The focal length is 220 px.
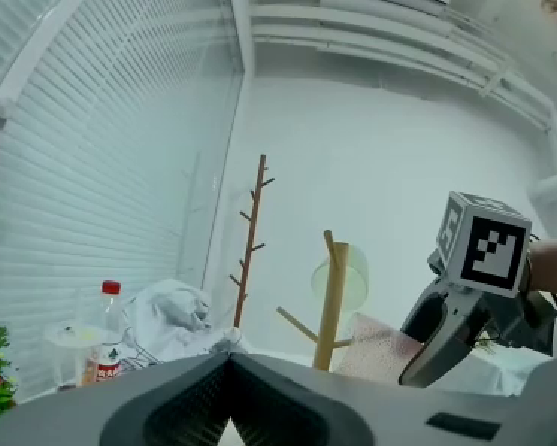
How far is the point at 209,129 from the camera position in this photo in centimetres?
97.4

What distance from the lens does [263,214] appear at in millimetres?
1477

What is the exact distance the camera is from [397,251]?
151.9 centimetres

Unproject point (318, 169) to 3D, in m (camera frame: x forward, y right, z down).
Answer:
(1.574, 0.284, -0.372)

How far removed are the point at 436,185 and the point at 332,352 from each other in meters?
1.873

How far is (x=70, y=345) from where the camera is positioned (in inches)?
7.38

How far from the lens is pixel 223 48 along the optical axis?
97.6 cm

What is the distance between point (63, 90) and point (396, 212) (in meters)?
1.778

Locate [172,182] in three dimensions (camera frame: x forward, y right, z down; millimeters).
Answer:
(683, -344, -138)

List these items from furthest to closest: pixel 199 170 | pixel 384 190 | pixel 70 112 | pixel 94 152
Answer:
1. pixel 384 190
2. pixel 199 170
3. pixel 94 152
4. pixel 70 112

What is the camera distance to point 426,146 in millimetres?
1696

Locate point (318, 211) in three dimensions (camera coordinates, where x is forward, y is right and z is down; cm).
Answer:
(151.5, 26.8, -8.0)

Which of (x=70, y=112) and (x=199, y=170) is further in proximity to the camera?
(x=199, y=170)

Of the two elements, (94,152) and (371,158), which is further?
(371,158)

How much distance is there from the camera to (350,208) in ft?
5.049

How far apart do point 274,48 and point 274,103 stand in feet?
2.147

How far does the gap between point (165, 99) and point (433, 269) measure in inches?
28.29

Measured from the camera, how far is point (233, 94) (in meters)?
1.287

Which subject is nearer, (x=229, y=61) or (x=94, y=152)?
(x=94, y=152)

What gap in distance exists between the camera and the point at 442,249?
211mm

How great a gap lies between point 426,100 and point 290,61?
1245 mm

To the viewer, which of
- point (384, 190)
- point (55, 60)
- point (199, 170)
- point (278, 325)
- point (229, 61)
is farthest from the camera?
point (384, 190)

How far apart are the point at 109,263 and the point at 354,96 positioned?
2.005 metres
